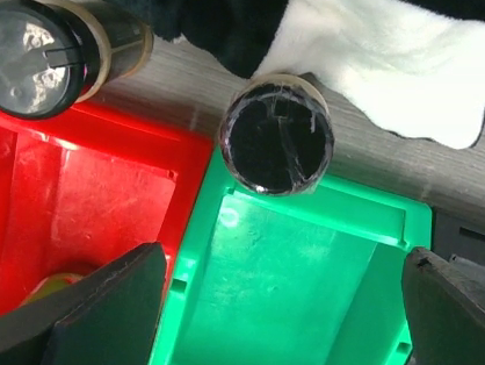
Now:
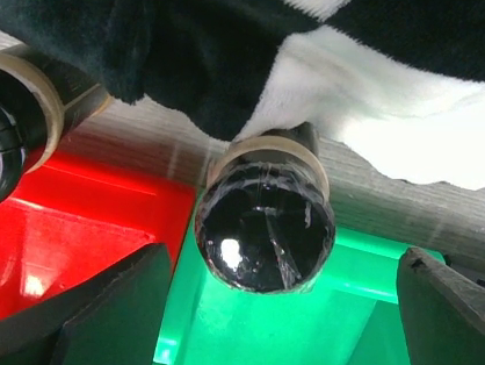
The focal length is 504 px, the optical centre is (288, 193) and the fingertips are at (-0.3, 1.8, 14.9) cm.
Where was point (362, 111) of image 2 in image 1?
[358, 59]
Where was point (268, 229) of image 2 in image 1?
[280, 135]
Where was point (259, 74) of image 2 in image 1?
[275, 14]
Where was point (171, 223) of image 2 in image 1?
[192, 165]
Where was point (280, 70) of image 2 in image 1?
[292, 11]
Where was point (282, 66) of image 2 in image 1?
[294, 8]
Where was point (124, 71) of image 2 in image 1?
[169, 8]
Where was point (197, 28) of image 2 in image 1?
out of view
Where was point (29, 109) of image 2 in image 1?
[90, 40]
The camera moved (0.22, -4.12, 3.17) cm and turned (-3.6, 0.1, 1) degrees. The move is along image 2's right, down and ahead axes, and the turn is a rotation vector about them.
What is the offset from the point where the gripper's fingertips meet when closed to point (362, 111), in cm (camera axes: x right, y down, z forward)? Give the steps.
Same point in image 1: (358, 59)
Lens distortion: small
Without the rotation = (358, 59) rotated by (3.6, -0.1, -1) degrees = (356, 23)
Disparity in y = 23 - 111 = -88 px
Pixels from centre = 23 - 193 = -170 px
Depth = (focal length × move down - pixels from centre × move ahead) / disparity = (504 × (-4.12) - (-170) × 3.17) / (-88) = (-2076.48 - (-538.9)) / (-88) = -1537.58 / (-88) = 17.5 cm
Right of the camera = (x - centre x) × depth / focal length = (362 - 288) × 17.5 / 504 = 2.6 cm
Down from the camera = (y - centre y) × depth / focal length = (111 - 193) × 17.5 / 504 = -2.8 cm
From the fingertips = (right, down, depth) - fingertips = (2.6, -2.8, 17.5) - (-0.3, 1.8, 14.9) = (2.9, -4.6, 2.6) cm
If I closed now, would that point be between the fingertips? no
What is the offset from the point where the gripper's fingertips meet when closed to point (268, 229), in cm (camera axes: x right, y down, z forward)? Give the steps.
Same point in image 1: (280, 135)
Lens distortion: small
Without the rotation = (280, 135) rotated by (3.6, -0.1, -1) degrees = (278, 103)
Disparity in y = 103 - 229 = -126 px
Pixels from centre = 103 - 193 = -90 px
Depth = (focal length × move down - pixels from centre × move ahead) / disparity = (504 × (-4.12) - (-90) × 3.17) / (-126) = (-2076.48 - (-285.3)) / (-126) = -1791.18 / (-126) = 14.2 cm
Right of the camera = (x - centre x) × depth / focal length = (268 - 288) × 14.2 / 504 = -0.6 cm
Down from the camera = (y - centre y) × depth / focal length = (229 - 193) × 14.2 / 504 = 1.0 cm
From the fingertips = (right, down, depth) - fingertips = (-0.6, 1.0, 14.2) - (-0.3, 1.8, 14.9) = (-0.3, -0.8, -0.7) cm
If I closed now, would that point be between the fingertips? yes
